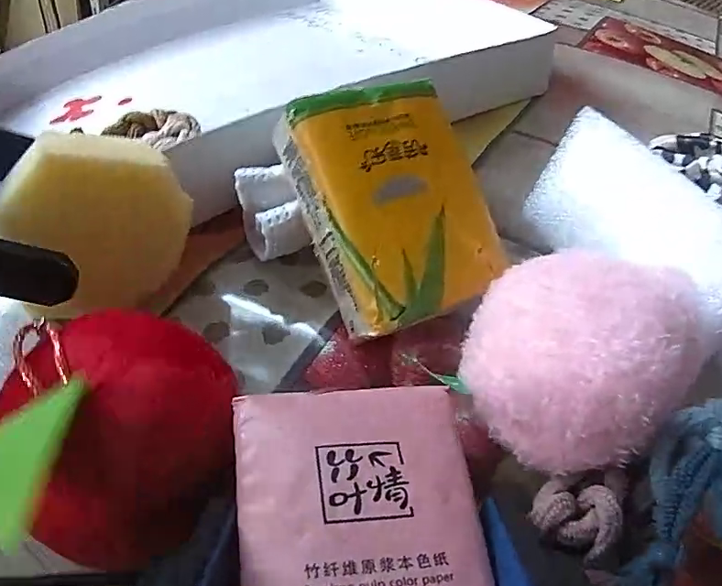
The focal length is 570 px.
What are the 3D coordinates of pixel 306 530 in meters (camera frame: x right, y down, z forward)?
(-0.010, 0.044, 0.097)

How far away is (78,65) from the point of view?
14.00 inches

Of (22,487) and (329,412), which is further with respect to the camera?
(329,412)

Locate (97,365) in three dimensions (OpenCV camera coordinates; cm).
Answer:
(-6.1, 1.6, 11.9)

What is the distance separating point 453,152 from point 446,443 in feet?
0.312

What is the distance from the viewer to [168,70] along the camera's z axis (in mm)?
342

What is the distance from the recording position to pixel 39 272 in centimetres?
14.2

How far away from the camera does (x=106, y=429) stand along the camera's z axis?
0.110m

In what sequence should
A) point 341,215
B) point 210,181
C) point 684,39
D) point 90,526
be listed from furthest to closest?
1. point 684,39
2. point 210,181
3. point 341,215
4. point 90,526

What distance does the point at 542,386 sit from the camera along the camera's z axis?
0.113 meters

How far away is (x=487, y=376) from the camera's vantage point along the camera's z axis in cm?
12.2

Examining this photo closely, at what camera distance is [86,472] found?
106 millimetres

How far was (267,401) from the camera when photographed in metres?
0.116

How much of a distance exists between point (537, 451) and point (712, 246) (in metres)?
0.088

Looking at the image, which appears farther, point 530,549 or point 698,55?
point 698,55

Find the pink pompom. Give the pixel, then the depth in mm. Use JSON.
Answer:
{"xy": [580, 359], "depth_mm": 112}

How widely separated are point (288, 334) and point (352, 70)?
0.206 m

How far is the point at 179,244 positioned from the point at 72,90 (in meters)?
0.252
